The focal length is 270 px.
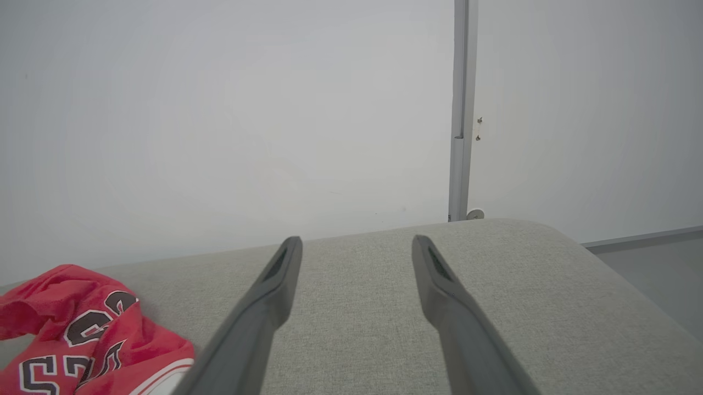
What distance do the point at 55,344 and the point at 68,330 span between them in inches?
1.01

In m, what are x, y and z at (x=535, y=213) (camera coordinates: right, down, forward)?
(0.501, 0.043, 0.734)

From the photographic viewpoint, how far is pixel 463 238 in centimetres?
41.5

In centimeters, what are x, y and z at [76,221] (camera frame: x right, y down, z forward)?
(-59.5, 5.2, 57.5)

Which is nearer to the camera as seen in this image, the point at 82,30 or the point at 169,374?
the point at 169,374

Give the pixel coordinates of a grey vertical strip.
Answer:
(459, 109)

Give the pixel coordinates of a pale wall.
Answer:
(219,109)

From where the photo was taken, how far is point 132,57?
0.459 metres

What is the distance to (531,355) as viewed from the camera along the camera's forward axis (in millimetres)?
236

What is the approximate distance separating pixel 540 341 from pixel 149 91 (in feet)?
2.198

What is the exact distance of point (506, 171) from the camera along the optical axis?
2.231 feet

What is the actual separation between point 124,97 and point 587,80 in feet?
3.144

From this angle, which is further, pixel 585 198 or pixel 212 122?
pixel 585 198

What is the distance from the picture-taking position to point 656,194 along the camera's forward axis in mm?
734

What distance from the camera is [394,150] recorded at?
566 millimetres

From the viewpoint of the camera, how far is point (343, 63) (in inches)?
19.39

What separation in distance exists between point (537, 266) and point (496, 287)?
0.075 metres

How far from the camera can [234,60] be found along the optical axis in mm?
477

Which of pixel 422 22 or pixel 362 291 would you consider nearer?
pixel 362 291
